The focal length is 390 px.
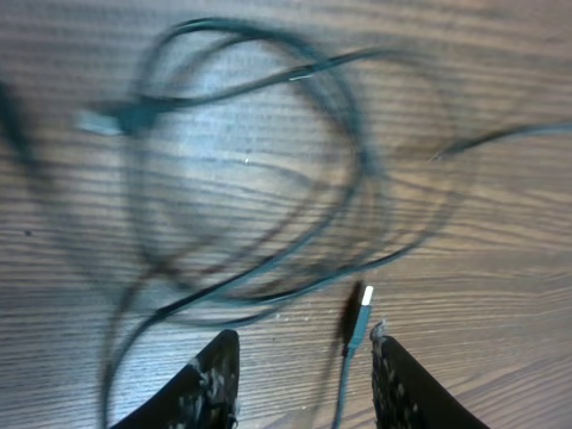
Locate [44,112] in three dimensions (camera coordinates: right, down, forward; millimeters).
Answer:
(-102, -43, 171)

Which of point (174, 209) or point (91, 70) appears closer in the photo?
point (91, 70)

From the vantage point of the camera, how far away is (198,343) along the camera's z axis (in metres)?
0.218

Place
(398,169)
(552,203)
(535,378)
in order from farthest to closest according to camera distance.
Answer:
(535,378) > (552,203) > (398,169)

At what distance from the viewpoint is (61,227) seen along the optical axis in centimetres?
18.1

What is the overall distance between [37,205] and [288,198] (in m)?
0.120

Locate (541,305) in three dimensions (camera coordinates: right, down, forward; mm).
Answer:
(237, 85, 341)

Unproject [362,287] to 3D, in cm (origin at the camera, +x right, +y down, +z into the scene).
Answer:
(5.2, 4.9, 25.6)

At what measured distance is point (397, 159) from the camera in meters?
0.246

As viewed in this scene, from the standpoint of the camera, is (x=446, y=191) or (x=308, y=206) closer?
(x=308, y=206)

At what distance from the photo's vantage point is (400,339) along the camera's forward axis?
0.279 metres

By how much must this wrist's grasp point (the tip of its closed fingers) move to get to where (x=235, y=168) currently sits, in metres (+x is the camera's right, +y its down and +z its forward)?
(-0.032, -0.058, 0.112)

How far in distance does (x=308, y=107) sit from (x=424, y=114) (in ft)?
0.278

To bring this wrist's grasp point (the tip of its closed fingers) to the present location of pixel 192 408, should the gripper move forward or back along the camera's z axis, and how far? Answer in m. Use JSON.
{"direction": "back", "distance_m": 0.034}

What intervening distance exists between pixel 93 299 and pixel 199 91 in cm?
11.4

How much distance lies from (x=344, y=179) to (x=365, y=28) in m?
0.088

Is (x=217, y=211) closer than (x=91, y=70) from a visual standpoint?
No

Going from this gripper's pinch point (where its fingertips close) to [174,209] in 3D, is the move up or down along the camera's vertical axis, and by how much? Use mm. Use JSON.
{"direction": "up", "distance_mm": 37}

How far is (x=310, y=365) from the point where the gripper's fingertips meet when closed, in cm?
16.9

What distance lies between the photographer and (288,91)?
210mm

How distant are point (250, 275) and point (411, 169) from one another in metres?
0.125

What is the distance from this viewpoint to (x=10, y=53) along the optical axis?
0.162 meters

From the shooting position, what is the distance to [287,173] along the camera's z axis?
21.9cm

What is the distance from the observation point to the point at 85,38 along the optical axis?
0.171 meters

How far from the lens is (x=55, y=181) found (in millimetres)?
177

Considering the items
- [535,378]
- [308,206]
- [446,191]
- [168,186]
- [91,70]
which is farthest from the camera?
[535,378]

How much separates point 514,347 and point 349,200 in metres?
0.235
